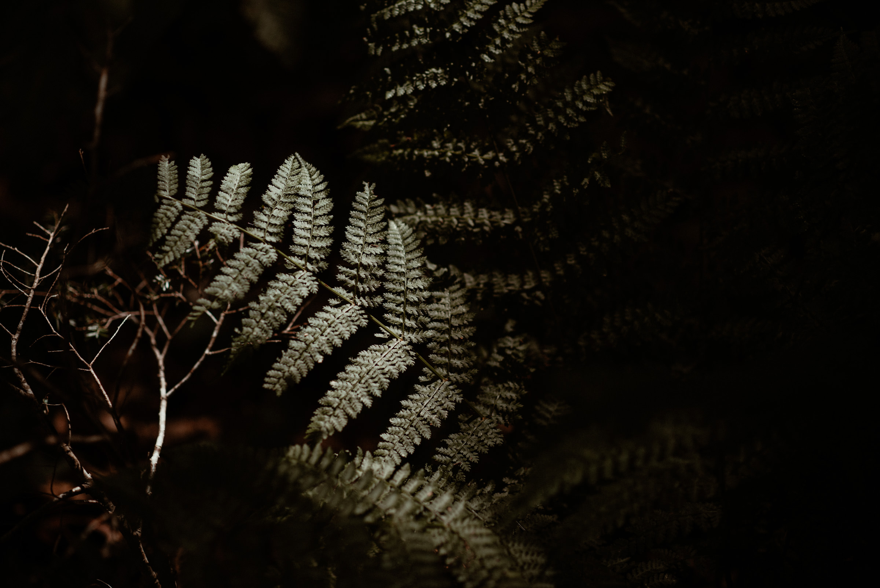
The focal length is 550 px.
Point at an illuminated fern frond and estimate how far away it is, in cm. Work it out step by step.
Pixel: (333, 313)
Endpoints: (281, 392), (381, 199)
Apparent size = sqrt((381 - 281)**2 + (392 - 199)**2) = 217 px
True size ~ 18.0 cm
Depth = focal length * true size / apparent size = 550 * 18.0 / 217 = 45.6 cm
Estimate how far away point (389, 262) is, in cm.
45.2
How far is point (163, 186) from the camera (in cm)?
43.6
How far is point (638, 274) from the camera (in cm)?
55.9
